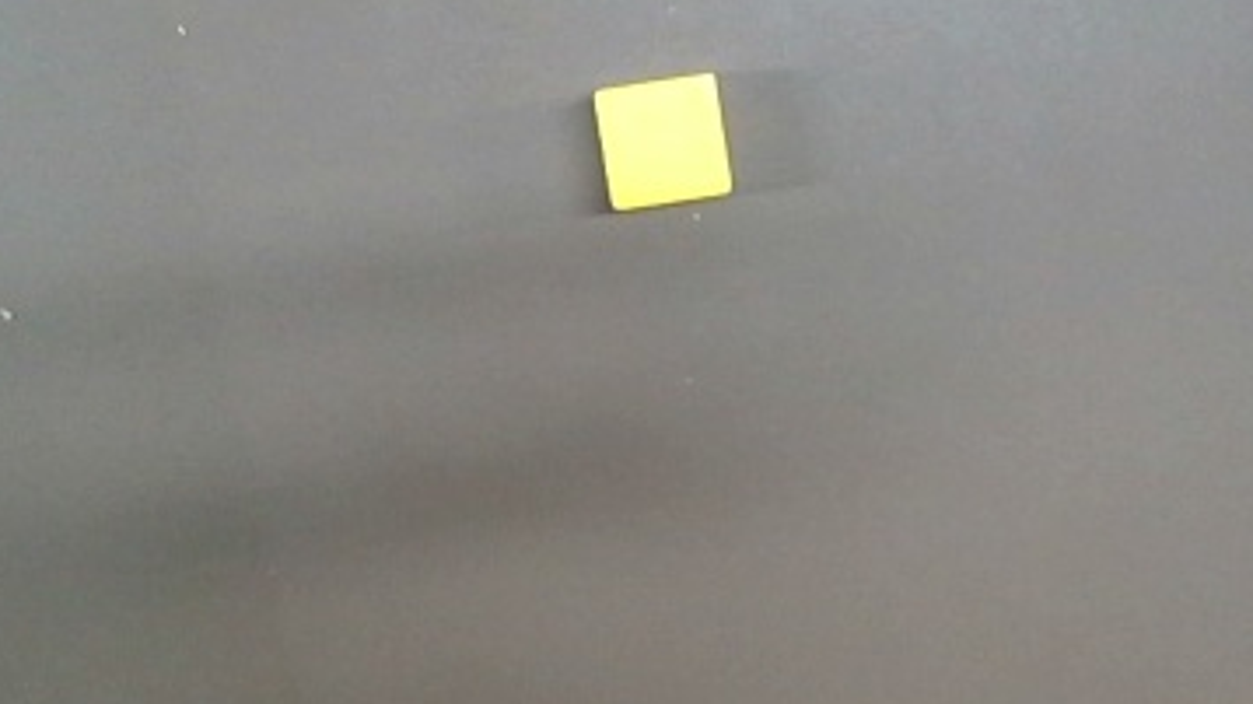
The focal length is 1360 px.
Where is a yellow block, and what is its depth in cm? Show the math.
Pixel: (663, 131)
Edge pixels: (602, 151), (723, 133)
Size in the image = sqrt((723 - 602)^2 + (151 - 133)^2) = 122 px
Physical size: about 5.0 cm
Distance = focal length * physical size / size in the image = 1360 * 5.0 / 122 = 55.7 cm
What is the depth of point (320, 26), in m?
0.59
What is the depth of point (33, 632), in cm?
62.6
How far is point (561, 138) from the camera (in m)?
0.60
